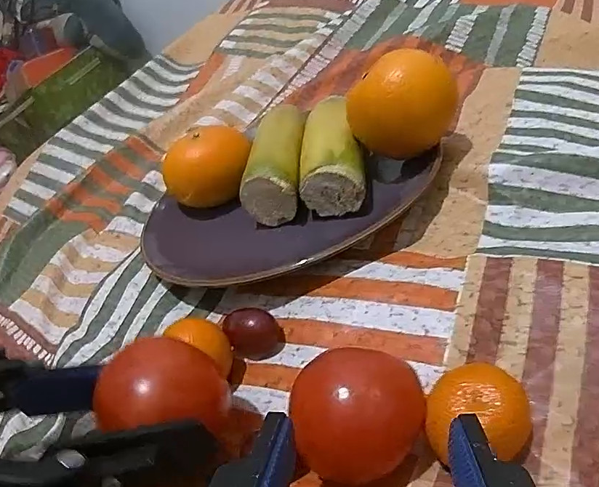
the spot at pixel (407, 277) or the spot at pixel (377, 78) in front: The spot at pixel (407, 277)
front-most of the spot at pixel (7, 312), the spot at pixel (86, 17): The spot at pixel (7, 312)
closest to lens, the spot at pixel (398, 196) or the spot at pixel (172, 350): The spot at pixel (172, 350)
